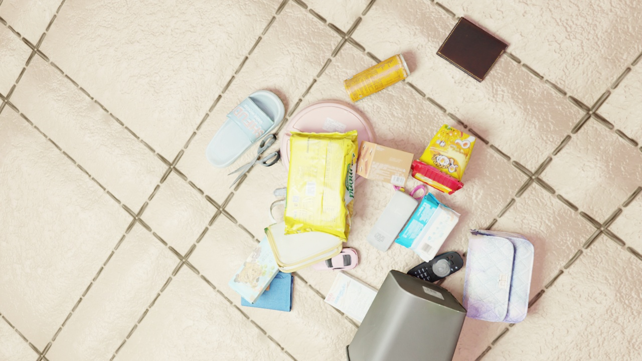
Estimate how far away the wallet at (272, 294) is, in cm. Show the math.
Endpoints: (241, 297), (292, 297)
Physical span ≈ 12.8 cm
Span in the image = 292 − 241 = 51 px
Focal length ≈ 460 px
Depth = focal length × physical span ÷ span in the image = 460 × 12.8 ÷ 51 = 115.5 cm
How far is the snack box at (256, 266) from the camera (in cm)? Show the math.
Endpoints: (268, 241), (232, 289)
Physical span ≈ 14.4 cm
Span in the image = √((268 − 232)² + (289 − 241)²) = 60 px
Depth = focal length × physical span ÷ span in the image = 460 × 14.4 ÷ 60 = 110.4 cm
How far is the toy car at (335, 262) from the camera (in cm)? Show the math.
Endpoints: (312, 265), (357, 265)
Physical span ≈ 10.9 cm
Span in the image = 357 − 312 = 45 px
Depth = focal length × physical span ÷ span in the image = 460 × 10.9 ÷ 45 = 111.4 cm
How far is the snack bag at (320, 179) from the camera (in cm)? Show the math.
Endpoints: (352, 130), (343, 242)
Physical span ≈ 24.9 cm
Span in the image = √((352 − 343)² + (242 − 130)²) = 112 px
Depth = focal length × physical span ÷ span in the image = 460 × 24.9 ÷ 112 = 102.3 cm
